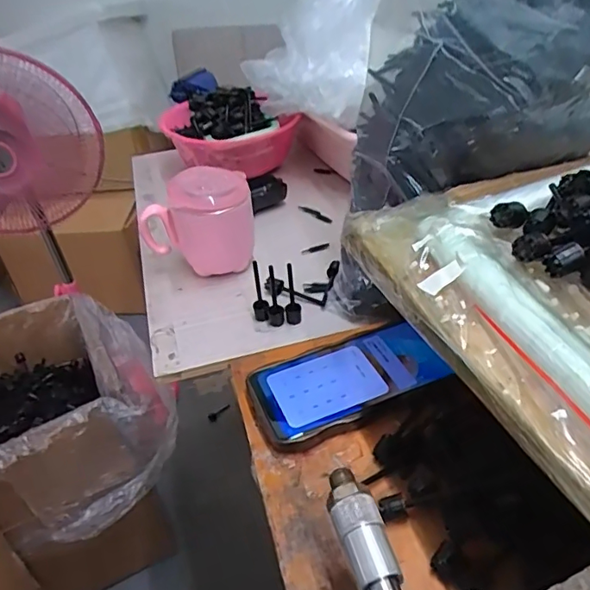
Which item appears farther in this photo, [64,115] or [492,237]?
[64,115]

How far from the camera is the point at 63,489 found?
31.00 inches

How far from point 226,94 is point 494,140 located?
43.9 cm

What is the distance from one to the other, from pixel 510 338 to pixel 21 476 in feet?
2.377

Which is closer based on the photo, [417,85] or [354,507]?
[354,507]

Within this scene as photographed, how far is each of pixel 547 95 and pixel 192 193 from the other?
30.5 centimetres

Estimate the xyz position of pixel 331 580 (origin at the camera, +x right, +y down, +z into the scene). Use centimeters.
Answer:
(2.1, 16.6, 30.9)

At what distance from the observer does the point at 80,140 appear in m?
1.020

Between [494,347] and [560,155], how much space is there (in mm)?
216

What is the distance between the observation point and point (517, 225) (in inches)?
12.07

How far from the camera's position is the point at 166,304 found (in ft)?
1.761

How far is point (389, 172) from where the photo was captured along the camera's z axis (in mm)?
417

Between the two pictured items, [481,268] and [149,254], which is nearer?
[481,268]

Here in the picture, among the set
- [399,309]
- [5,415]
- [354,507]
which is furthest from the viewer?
[5,415]

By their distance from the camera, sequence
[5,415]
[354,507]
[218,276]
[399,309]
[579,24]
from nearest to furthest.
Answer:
[354,507], [399,309], [579,24], [218,276], [5,415]

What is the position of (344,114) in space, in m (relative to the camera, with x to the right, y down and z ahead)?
(0.057, -0.207, 0.608)

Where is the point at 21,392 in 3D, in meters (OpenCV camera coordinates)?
(-0.486, 0.172, 0.943)

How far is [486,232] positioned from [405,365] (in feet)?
0.485

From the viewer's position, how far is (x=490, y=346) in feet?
0.836

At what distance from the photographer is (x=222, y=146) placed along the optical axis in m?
0.658

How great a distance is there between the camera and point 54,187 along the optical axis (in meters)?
1.073

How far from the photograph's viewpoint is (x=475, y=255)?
29.2 cm

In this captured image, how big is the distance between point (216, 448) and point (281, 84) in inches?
35.54
